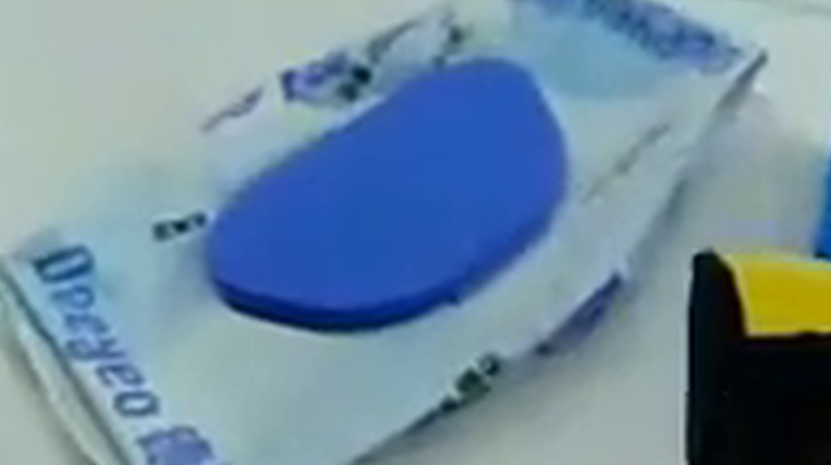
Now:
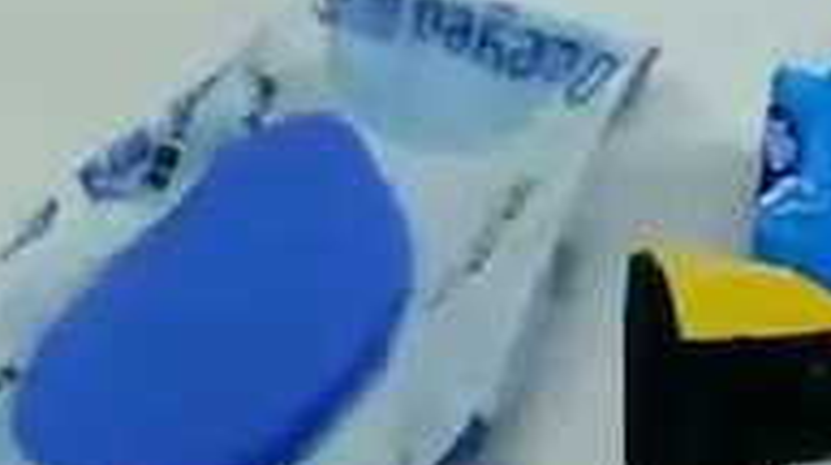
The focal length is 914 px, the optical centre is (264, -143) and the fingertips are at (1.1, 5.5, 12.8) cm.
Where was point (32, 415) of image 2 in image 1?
[219, 253]
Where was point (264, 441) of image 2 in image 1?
[432, 284]
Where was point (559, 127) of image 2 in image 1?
[692, 92]
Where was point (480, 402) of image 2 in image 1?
[619, 266]
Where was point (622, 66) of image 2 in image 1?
[742, 59]
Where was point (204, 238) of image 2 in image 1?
[391, 135]
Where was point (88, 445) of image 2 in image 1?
[270, 277]
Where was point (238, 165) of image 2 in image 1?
[426, 88]
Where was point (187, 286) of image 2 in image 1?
[372, 168]
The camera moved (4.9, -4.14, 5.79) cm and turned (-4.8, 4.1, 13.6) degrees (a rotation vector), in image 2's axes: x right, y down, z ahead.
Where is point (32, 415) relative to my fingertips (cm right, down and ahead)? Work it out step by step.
Match in image 1: (219, 253)
Lens distortion: too large to triangulate
Estimated depth: about 18.0 cm
Right of the camera: about -5.5 cm
Down from the camera: about 13.1 cm
Offset = (right, down, depth) - fingertips = (-5.5, 13.1, 18.0) - (1.1, 5.5, 12.8) = (-6.6, 7.6, 5.2) cm
Between the fingers? no
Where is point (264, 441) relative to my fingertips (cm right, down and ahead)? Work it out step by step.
Match in image 1: (432, 284)
Lens distortion: too large to triangulate
Estimated depth: about 15.5 cm
Right of the camera: about 0.0 cm
Down from the camera: about 11.6 cm
Offset = (right, down, depth) - fingertips = (0.0, 11.6, 15.5) - (1.1, 5.5, 12.8) = (-1.1, 6.1, 2.7) cm
Between the fingers? no
